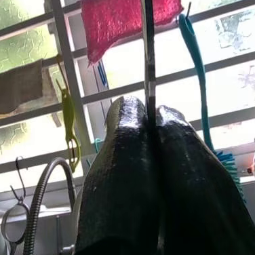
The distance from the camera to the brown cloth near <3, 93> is seven hundred twenty-eight millimetres.
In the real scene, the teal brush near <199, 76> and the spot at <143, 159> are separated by four hundred thirty-eight millimetres, point to point.
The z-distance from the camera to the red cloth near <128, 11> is six hundred one millimetres.
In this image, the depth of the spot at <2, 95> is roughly seven hundred twenty-nine millimetres.
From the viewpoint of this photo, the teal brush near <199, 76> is four hundred seventy-two millimetres away.
